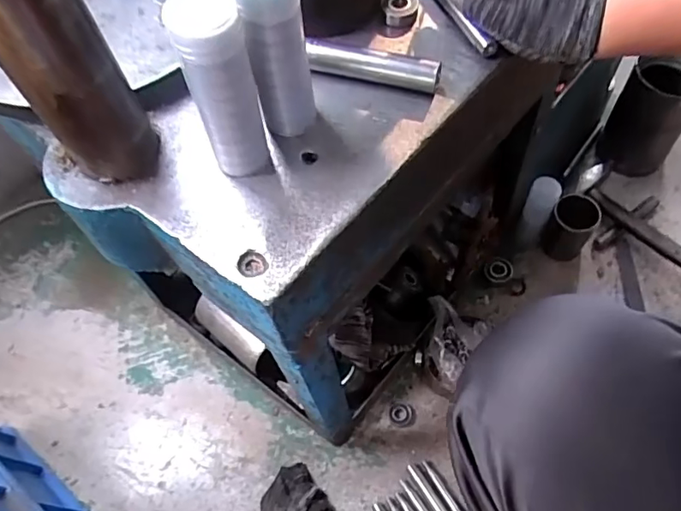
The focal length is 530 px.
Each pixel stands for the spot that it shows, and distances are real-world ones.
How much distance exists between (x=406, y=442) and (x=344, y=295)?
0.371m

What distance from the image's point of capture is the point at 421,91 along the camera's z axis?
45.7 centimetres

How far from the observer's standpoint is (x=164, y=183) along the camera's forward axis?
440 mm

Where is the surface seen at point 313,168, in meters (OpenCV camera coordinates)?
(-0.019, -0.065, 0.432)

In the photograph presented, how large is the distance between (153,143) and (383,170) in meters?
0.181

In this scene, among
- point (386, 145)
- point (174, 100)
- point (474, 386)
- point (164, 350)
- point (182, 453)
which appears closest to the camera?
point (474, 386)

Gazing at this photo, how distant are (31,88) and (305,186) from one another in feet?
0.599

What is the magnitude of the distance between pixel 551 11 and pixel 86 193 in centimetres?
39.1

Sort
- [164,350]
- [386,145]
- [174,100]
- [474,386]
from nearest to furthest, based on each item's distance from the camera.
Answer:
[474,386]
[386,145]
[174,100]
[164,350]

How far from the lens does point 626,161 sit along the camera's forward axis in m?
0.917

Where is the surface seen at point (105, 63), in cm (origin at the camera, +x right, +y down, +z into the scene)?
(-15.6, -12.5, 39.2)

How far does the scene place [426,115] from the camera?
44.6 centimetres

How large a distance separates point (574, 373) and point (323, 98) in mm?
305

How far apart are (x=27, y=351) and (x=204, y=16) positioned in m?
0.740

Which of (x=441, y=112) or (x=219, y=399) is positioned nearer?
(x=441, y=112)

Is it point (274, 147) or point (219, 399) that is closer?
point (274, 147)

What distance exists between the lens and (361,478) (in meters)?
0.715

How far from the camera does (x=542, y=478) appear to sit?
0.264 m

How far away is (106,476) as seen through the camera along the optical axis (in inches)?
29.55

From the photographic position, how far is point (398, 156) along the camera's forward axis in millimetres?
426

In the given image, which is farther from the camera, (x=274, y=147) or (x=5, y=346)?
(x=5, y=346)

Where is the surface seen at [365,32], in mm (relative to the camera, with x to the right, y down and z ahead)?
(24, -193, 505)

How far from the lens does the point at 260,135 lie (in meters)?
0.408
